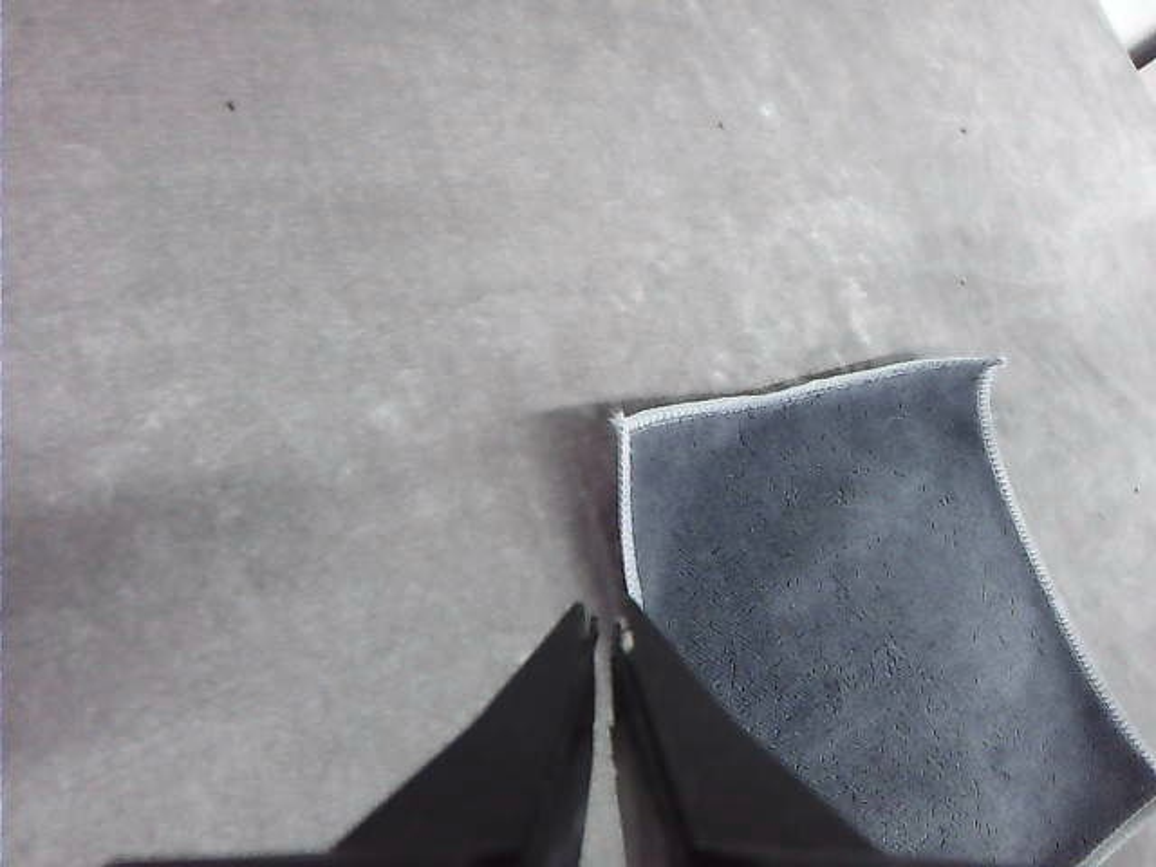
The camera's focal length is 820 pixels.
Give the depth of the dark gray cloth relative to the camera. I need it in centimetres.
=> 34.4cm
